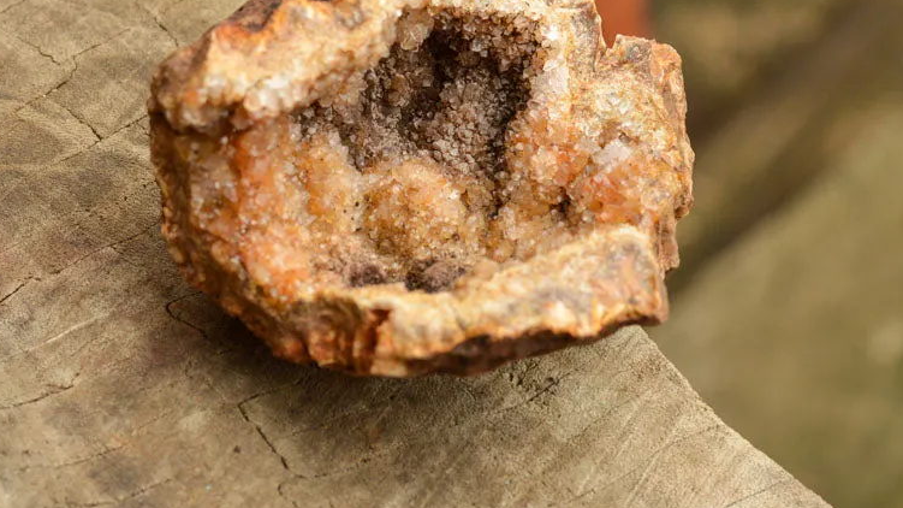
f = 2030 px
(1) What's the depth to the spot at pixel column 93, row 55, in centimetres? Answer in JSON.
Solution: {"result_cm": 30.4}
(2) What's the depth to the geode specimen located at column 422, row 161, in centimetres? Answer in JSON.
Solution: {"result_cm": 27.7}
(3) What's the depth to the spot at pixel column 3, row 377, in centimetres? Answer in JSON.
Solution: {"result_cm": 26.5}
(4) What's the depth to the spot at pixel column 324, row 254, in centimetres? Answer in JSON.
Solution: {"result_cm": 26.4}
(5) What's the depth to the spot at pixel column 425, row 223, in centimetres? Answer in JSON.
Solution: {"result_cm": 27.2}
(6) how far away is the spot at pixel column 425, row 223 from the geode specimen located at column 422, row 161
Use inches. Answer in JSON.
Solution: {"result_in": 0.4}
